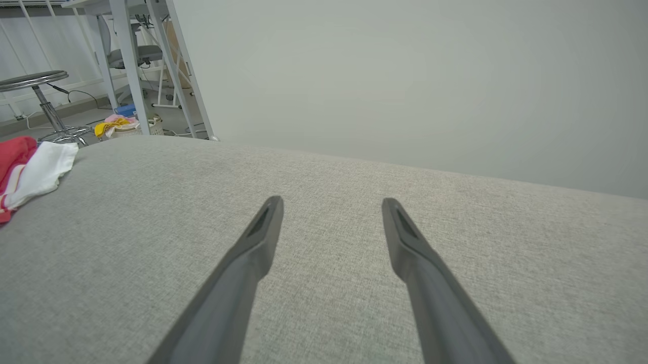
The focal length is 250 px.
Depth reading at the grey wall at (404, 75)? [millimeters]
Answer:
448 mm.
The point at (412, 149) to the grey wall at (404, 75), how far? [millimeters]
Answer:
147 mm.
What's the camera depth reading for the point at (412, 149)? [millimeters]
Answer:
514 mm.
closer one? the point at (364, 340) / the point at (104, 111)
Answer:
The point at (364, 340).
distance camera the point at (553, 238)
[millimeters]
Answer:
182 mm.
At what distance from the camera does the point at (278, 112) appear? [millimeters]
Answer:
618 mm.
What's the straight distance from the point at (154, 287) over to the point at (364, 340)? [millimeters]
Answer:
137 mm.
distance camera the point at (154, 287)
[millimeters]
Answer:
161 mm.
